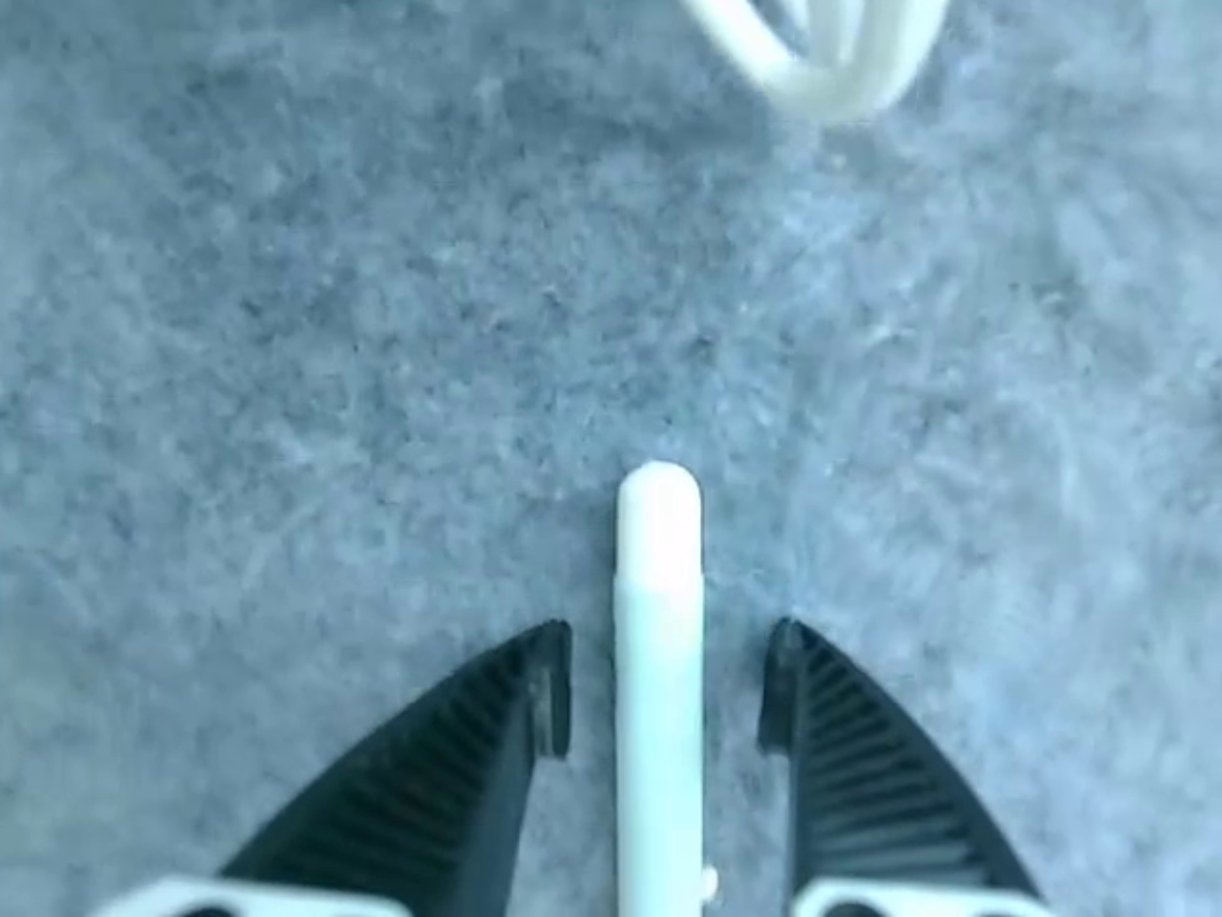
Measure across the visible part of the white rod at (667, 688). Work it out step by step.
Actual span ≈ 1.2 cm
Edges: (616, 689), (702, 688)
Apparent span = √((702 − 616)² + (689 − 688)²) = 86 px
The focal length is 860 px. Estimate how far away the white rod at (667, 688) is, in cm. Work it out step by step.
Distance from the camera = focal length × actual span ÷ apparent span = 860 × 1.2 ÷ 86 = 12.0 cm
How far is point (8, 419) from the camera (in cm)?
12.1
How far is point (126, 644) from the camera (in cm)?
12.8
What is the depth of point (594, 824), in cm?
13.3
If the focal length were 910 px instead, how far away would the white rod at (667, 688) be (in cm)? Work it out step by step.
Distance from the camera = focal length × actual span ÷ apparent span = 910 × 1.2 ÷ 86 = 12.7 cm
